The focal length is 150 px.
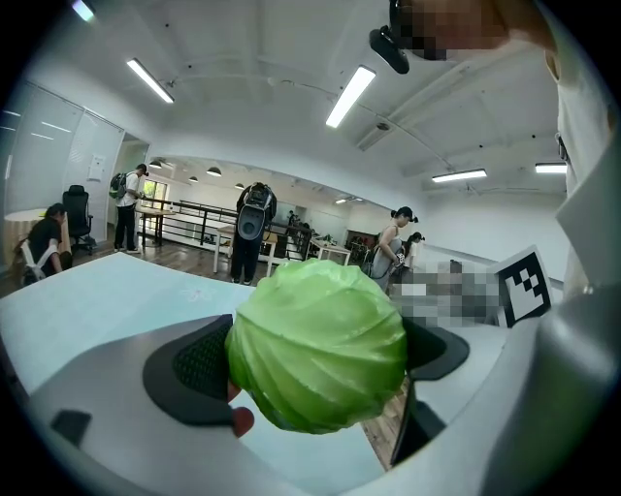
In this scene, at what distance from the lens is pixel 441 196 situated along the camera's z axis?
3.51m

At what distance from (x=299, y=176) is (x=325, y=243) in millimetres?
1602

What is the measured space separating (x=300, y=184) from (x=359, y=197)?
10.475 feet

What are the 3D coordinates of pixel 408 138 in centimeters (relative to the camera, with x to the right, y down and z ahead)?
(203.9, -228.9, 234.6)

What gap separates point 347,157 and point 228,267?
3.57m

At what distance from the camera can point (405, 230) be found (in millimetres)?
4757

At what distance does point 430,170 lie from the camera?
117.31 inches

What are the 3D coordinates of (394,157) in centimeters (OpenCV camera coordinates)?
(216.9, -232.4, 319.8)

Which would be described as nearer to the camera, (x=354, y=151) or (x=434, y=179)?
(x=434, y=179)

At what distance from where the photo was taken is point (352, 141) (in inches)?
122.80

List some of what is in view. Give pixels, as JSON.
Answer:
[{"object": "cabbage", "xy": [317, 356]}]

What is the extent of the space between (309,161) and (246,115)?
178.3cm

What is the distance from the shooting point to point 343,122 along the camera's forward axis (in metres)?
2.58

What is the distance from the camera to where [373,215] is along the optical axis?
558.2 centimetres

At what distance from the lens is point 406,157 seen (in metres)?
3.01

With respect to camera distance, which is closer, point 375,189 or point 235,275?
point 235,275

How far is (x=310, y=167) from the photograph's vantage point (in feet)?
9.98
